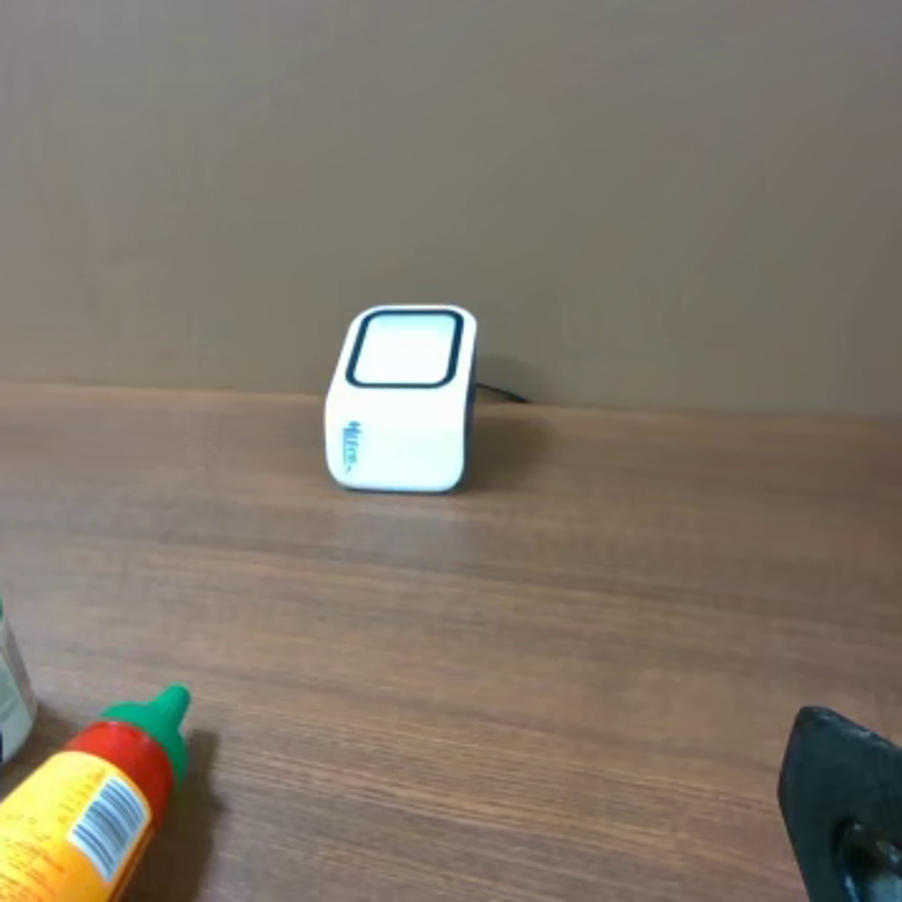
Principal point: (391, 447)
Question: Compute the offset of the ribbed green nozzle from the fingertips (where they meet when closed) in the camera frame, x right, y down, z forward, in cm.
Answer: -9.1, 6.9, 21.9

